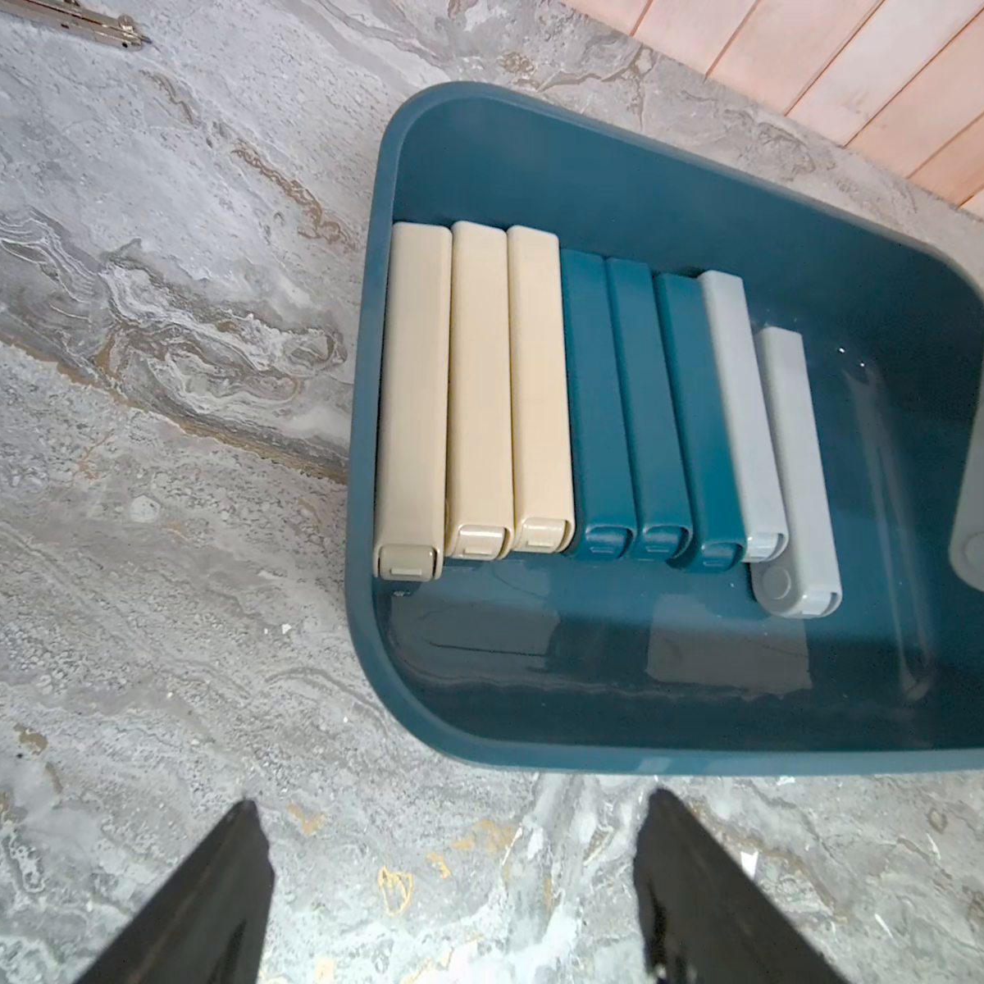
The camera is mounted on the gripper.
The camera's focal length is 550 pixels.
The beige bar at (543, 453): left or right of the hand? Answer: right
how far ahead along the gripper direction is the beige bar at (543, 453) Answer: 6.1 in
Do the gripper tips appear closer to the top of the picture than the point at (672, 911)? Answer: yes
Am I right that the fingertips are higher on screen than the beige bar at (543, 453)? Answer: no
